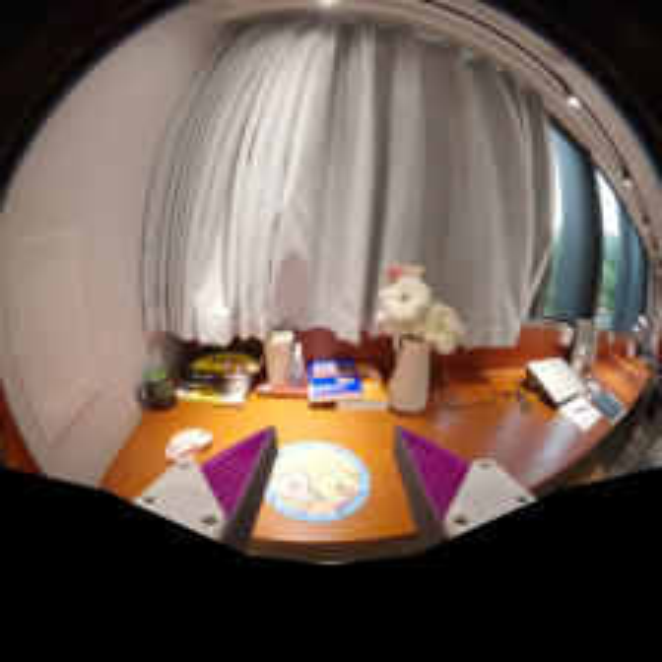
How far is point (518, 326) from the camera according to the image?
2.441 ft

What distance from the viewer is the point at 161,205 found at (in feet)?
1.780

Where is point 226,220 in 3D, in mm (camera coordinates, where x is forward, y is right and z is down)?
(563, -261, -273)

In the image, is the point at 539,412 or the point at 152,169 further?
the point at 539,412

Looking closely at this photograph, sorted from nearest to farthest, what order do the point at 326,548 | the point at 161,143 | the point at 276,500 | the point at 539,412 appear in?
the point at 326,548 < the point at 276,500 < the point at 161,143 < the point at 539,412

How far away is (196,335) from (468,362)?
38.05 inches

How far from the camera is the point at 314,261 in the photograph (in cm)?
69.9

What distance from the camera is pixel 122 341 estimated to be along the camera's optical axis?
0.490m

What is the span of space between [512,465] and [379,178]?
0.839 meters

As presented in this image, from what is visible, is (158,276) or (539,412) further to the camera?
(539,412)

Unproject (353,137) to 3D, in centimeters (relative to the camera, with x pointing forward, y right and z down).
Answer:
(54.3, 5.7, -51.1)

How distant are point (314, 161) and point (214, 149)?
26.8 cm

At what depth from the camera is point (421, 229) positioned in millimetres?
665

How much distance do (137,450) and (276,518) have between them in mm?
378

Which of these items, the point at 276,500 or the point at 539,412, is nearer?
the point at 276,500

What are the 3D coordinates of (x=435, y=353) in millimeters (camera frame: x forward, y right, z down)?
(915, 391, 86)

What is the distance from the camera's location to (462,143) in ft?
1.890

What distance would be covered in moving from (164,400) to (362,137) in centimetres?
87.1

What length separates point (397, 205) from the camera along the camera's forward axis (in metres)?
0.625

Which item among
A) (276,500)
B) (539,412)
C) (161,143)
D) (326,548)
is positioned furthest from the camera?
(539,412)

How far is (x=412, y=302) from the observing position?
558 mm

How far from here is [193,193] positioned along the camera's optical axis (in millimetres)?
514

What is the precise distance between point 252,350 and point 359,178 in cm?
60.4
